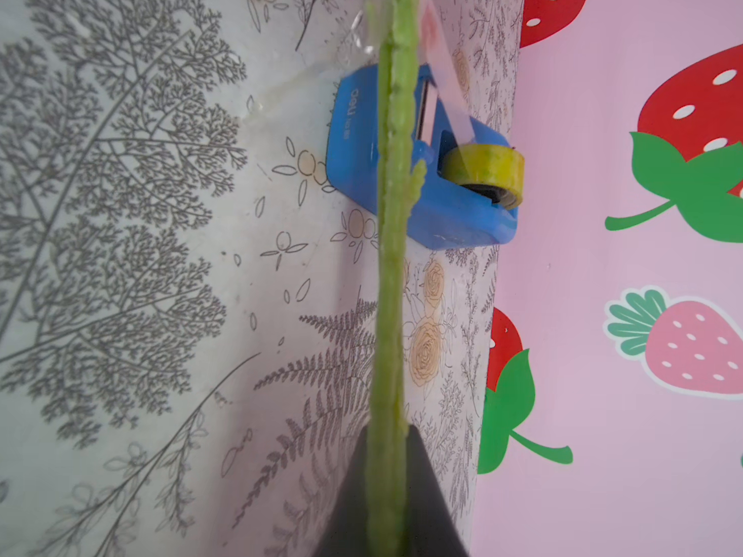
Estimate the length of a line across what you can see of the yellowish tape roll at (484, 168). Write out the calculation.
Real size: about 3.8 cm
Edge pixels: (452, 150), (522, 185)
Apparent size = sqrt((522 - 452)^2 + (185 - 150)^2) = 78 px
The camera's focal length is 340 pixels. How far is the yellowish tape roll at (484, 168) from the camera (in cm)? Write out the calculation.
Distance from the camera = focal length * real size / apparent size = 340 * 3.8 / 78 = 16.6 cm
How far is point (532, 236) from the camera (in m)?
0.350
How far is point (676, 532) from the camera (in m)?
0.246
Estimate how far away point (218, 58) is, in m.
0.111
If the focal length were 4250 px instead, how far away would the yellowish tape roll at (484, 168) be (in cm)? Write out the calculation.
Distance from the camera = focal length * real size / apparent size = 4250 * 3.8 / 78 = 207.1 cm
